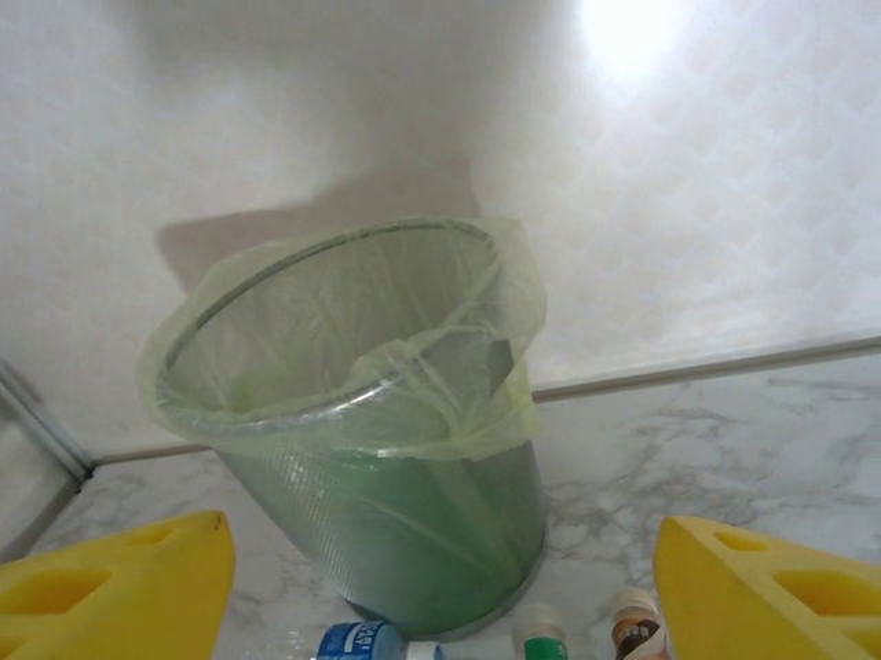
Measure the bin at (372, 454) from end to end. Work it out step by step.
Actual span ≈ 24.5 cm
Edges: (165, 428), (533, 428)
Apparent span = 533 - 165 = 368 px
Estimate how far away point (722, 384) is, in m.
0.594
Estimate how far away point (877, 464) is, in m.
0.466
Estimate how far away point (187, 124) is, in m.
0.528
